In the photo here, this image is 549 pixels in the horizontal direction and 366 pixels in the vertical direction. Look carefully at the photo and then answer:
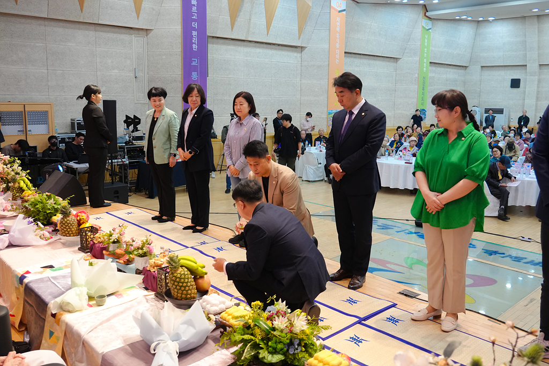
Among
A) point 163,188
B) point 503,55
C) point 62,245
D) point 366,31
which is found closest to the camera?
point 62,245

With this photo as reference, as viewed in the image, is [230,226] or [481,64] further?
[481,64]

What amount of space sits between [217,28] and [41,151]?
4.72m

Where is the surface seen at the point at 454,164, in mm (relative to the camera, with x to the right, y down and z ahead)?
(1019, -103, 2559)

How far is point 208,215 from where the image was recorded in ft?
15.3

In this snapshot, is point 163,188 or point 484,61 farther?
point 484,61

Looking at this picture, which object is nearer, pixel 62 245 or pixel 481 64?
pixel 62 245

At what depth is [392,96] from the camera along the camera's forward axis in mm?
15812

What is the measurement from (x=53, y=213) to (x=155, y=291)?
1.48 meters

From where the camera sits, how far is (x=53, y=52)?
843cm

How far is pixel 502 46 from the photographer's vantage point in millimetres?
17625

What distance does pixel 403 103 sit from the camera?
16156 mm

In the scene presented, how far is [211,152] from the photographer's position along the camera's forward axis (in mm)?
4719

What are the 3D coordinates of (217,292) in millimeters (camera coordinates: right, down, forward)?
(-267, 513, 2109)

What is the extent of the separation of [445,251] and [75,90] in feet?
26.6

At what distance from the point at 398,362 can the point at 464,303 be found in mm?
1928

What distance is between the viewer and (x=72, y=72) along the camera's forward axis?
8.69 metres

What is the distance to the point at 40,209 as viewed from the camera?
3.21 metres

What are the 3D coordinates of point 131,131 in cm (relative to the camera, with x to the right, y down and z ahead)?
(-280, -102, 886)

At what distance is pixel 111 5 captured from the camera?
8727 mm

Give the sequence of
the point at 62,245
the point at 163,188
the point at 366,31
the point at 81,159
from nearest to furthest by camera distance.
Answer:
the point at 62,245 → the point at 163,188 → the point at 81,159 → the point at 366,31

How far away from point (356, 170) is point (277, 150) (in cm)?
541

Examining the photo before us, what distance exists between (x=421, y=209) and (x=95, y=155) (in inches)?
161
